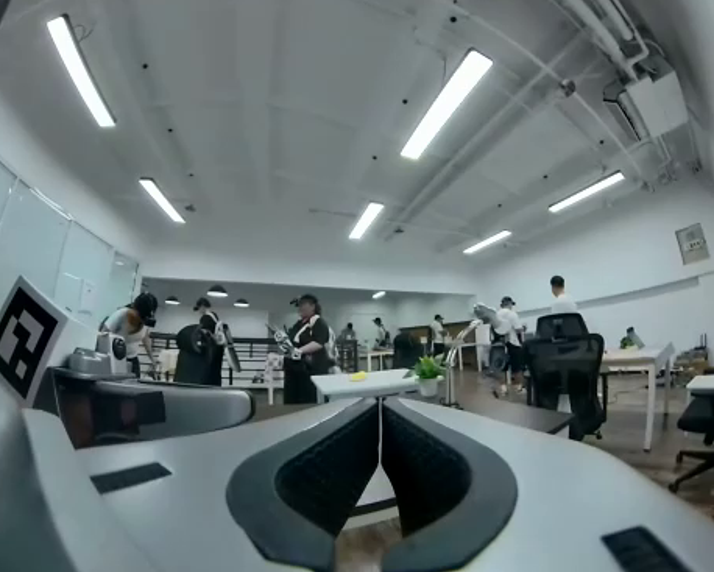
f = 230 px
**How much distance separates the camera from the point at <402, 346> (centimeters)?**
256.4 cm

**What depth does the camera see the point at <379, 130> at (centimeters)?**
262.8 cm

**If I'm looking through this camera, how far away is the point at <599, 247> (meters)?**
2.832 m

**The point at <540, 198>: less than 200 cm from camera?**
No

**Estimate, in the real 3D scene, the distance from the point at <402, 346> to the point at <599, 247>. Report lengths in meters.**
3.931 m

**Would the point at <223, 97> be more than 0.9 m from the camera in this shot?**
Yes

